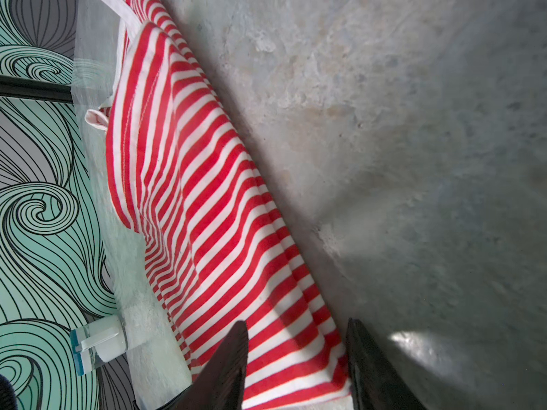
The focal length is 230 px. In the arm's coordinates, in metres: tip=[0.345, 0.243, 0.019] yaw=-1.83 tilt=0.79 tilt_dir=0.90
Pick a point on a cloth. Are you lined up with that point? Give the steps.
Cloth: at (208, 213)
Spot straight below the gripper: (294, 331)
Gap right in the image ≈ -0.064 m
Gap up in the image ≈ 0.037 m
Image right, in the arm's axes = (cos(yaw), sin(yaw)) = (cos(-1.83), sin(-1.83)) = (-0.256, -0.967)
Image up, in the arm's axes = (-sin(yaw), cos(yaw)) = (0.967, -0.256)
Move = gap right × image right + gap up × image up = -0.064 × (-0.256, -0.967) + 0.037 × (0.967, -0.256) = (0.052, 0.052) m
Goal = tip + move = (0.345, 0.243) + (0.052, 0.052) = (0.397, 0.295) m
Length of the move = √(0.052² + 0.052²) = 0.074 m
Lined up (within 0.02 m)? 0.074 ≥ 0.02, so no
